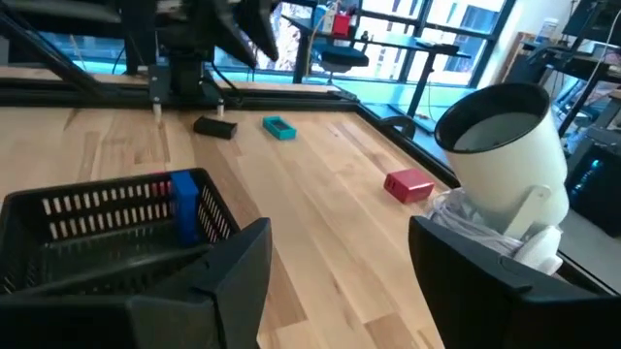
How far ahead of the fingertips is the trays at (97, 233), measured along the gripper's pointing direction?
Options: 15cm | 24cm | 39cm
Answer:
15cm
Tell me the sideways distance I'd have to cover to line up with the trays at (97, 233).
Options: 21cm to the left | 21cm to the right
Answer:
21cm to the left
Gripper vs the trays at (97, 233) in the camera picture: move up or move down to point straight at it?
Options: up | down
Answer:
down
